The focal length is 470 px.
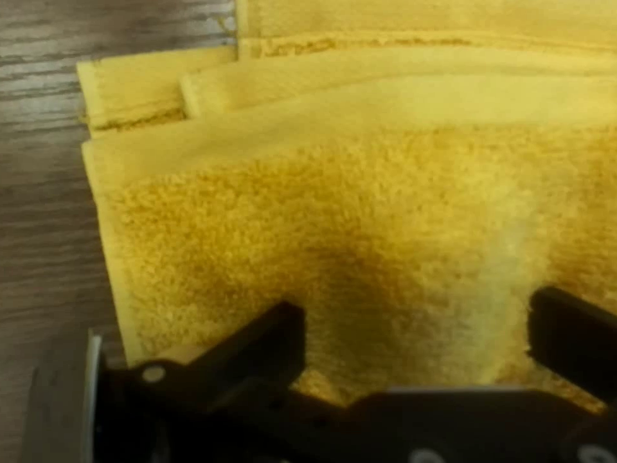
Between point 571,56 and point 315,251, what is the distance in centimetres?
9.3

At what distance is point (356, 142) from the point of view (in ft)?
0.438

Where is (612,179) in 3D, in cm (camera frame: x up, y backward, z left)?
(1.6, -13.7, -9.0)

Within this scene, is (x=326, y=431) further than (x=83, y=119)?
No

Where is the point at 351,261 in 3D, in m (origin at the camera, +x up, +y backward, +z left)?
(-0.009, -0.139, -0.013)

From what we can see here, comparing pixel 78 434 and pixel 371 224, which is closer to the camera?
pixel 78 434

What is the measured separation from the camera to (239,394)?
8.9cm

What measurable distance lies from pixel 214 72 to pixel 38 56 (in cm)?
5.2

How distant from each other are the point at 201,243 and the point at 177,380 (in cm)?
4.9

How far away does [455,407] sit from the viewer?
8.7 centimetres

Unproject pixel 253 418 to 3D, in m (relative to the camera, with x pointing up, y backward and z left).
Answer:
(-0.033, -0.082, 0.009)

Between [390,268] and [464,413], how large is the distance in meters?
0.057

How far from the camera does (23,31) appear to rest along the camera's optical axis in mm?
138

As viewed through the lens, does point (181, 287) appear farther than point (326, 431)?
Yes

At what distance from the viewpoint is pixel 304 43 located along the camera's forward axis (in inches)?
5.29

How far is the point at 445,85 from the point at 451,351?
7.9 cm

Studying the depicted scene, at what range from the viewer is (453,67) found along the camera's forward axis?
133 millimetres

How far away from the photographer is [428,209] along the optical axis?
13.5cm

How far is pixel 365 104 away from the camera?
13.3 cm

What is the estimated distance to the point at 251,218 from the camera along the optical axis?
0.138 metres

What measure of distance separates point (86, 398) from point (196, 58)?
0.308 ft
